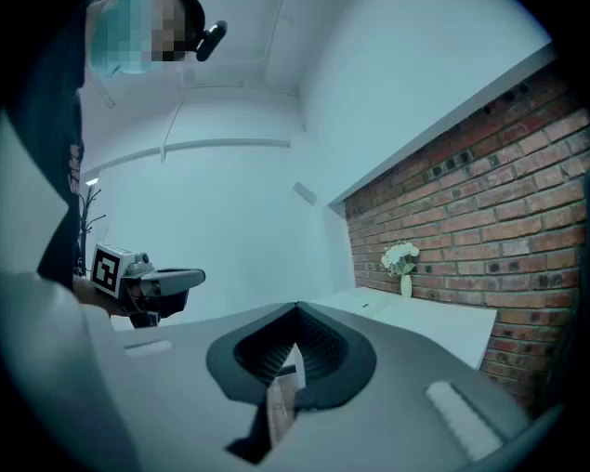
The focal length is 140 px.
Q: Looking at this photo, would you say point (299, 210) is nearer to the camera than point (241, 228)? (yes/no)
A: no
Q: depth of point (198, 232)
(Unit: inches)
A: 36.2 inches
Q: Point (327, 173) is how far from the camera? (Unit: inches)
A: 39.0 inches
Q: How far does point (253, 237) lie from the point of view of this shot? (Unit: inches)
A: 40.3 inches
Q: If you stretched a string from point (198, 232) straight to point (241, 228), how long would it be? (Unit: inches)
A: 12.9 inches
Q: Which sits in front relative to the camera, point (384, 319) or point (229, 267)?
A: point (384, 319)
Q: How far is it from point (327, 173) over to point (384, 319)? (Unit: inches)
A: 38.5 inches
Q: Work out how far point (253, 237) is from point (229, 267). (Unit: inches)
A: 11.0 inches
